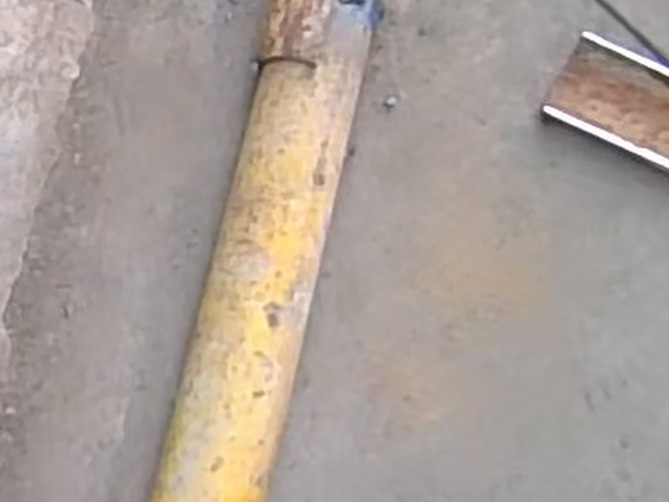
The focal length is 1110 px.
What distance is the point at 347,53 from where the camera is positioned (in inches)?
20.85

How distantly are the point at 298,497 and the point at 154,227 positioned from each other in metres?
0.145

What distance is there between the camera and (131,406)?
1.688ft

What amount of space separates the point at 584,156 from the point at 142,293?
9.20 inches

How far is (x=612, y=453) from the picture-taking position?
52.7cm

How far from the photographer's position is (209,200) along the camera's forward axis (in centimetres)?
54.6

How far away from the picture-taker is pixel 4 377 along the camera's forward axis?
0.507 metres

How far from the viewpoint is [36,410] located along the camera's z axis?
0.507 m

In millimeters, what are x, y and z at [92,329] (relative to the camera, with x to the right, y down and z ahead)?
(-114, 37, 521)

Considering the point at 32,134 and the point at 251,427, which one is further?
the point at 32,134

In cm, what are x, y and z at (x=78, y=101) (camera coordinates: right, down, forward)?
(-12.9, -7.5, 55.1)

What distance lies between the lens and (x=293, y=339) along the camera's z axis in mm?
493

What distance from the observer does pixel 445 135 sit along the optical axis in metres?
0.567

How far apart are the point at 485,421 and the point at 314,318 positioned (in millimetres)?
94

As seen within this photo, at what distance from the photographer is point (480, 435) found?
523mm

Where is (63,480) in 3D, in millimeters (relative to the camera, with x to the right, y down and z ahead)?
(-122, 103, 502)

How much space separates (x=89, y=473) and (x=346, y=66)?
8.79 inches

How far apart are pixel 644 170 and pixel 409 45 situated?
0.452 ft

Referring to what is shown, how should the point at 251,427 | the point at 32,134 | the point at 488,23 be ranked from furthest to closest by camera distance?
the point at 488,23
the point at 32,134
the point at 251,427

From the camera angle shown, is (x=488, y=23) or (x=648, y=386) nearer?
(x=648, y=386)

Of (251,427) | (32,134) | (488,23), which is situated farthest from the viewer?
(488,23)

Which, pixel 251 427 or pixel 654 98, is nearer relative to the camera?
pixel 251 427

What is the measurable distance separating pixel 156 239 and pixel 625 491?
0.822ft
